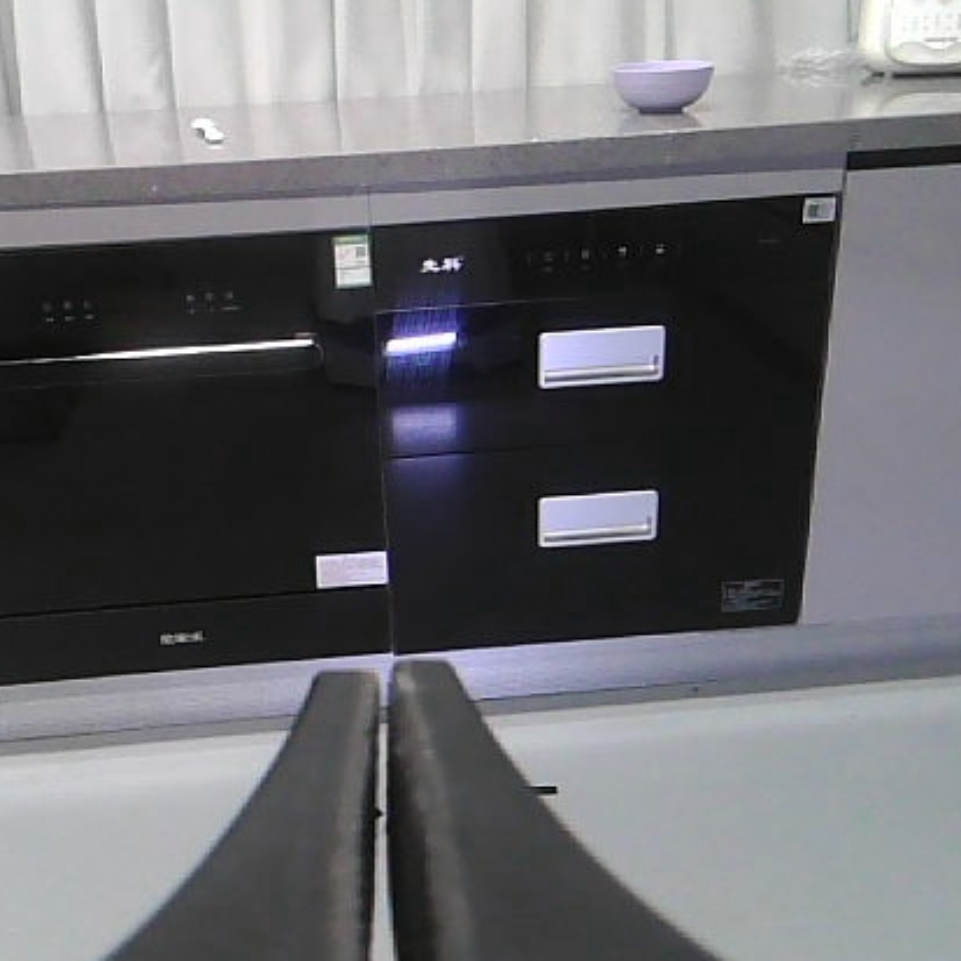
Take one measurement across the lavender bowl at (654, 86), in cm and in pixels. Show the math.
Real span ~ 11.7 cm
Edges: (615, 86), (708, 86)
Span in the image = 708 - 615 = 93 px
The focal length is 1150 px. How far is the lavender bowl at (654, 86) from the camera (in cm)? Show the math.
Distance = focal length * real span / span in the image = 1150 * 11.7 / 93 = 144.7 cm
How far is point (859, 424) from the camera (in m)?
1.549
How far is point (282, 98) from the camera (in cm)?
193.8
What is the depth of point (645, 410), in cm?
152.6
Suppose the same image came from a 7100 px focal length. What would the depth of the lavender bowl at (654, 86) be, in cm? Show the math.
Distance = focal length * real span / span in the image = 7100 * 11.7 / 93 = 893.2 cm
